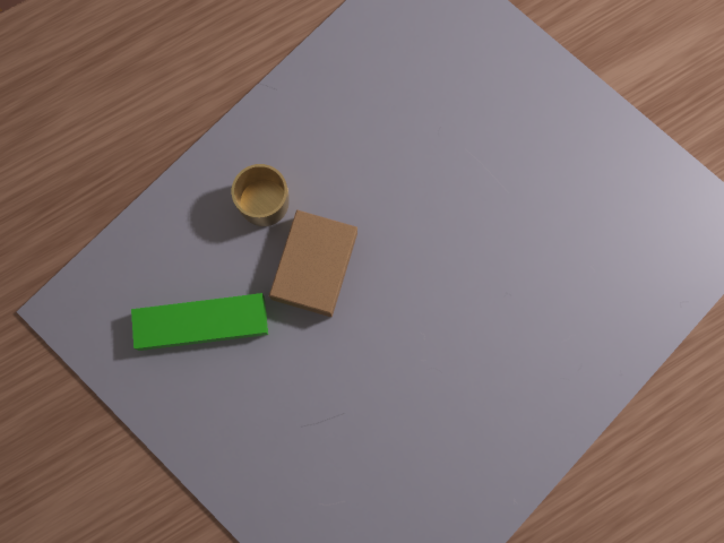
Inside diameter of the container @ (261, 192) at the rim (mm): 34 mm
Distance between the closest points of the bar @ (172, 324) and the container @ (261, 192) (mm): 50 mm
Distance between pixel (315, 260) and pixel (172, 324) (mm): 106 mm
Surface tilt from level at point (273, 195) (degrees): 0 deg
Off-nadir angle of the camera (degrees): 12 deg
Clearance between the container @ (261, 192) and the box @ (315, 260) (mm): 8 mm
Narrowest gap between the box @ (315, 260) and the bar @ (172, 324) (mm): 5 mm
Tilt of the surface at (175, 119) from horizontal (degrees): 0 deg
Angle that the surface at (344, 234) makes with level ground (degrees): 0 deg
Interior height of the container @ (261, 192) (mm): 25 mm
